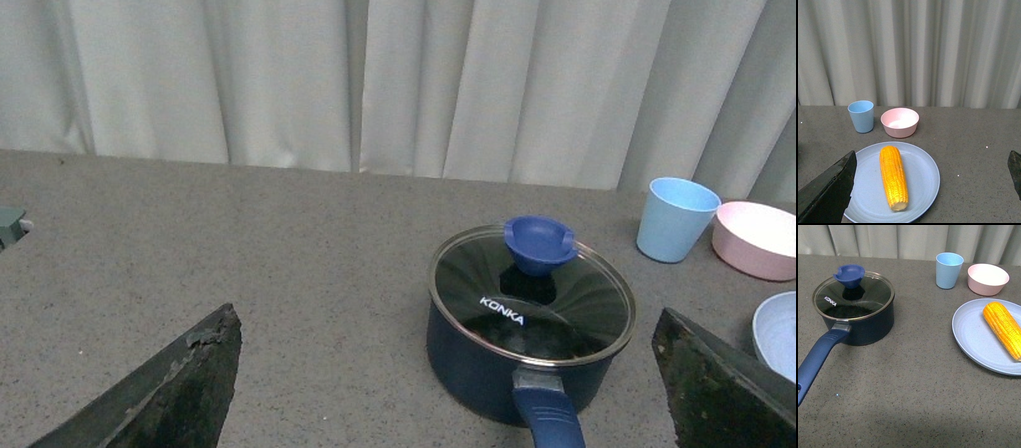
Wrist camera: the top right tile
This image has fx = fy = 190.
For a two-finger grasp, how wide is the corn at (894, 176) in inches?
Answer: 1.8 inches.
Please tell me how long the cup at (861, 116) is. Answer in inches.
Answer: 4.2 inches.
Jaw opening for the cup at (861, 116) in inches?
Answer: 2.7 inches.
